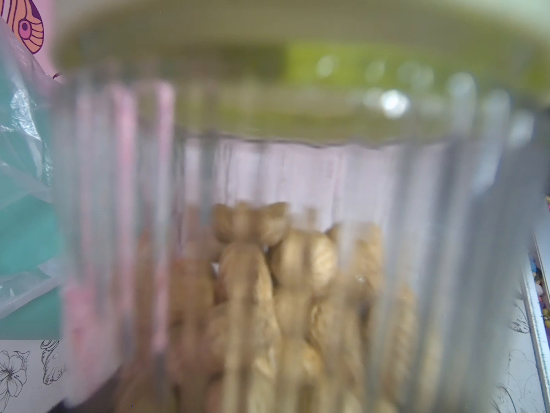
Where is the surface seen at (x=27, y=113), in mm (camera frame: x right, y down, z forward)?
(-167, -59, 141)

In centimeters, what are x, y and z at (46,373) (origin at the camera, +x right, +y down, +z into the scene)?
(-27.1, 18.6, 25.6)

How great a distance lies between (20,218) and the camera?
0.454 ft

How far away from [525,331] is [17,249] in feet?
1.478

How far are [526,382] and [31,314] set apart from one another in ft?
1.473

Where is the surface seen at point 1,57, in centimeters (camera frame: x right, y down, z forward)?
(-17.2, -8.8, 13.0)

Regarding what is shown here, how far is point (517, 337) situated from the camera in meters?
0.251

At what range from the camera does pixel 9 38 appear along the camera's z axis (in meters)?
0.137

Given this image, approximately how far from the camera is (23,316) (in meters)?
0.183

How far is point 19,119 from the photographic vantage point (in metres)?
0.137

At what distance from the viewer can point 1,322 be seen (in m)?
0.170

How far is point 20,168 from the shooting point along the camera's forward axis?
0.133 m

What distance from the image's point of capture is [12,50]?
13.7 cm

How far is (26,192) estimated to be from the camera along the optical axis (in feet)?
0.440

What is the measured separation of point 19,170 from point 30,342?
0.277 m
